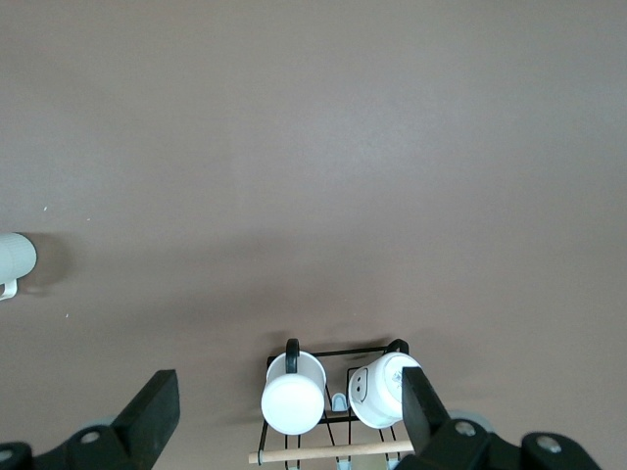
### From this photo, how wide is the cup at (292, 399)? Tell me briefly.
Something like 0.079 meters.

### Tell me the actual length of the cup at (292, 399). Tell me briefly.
Somewhere around 0.125 meters.

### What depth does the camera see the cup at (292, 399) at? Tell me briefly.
Somewhere near 0.507 meters.

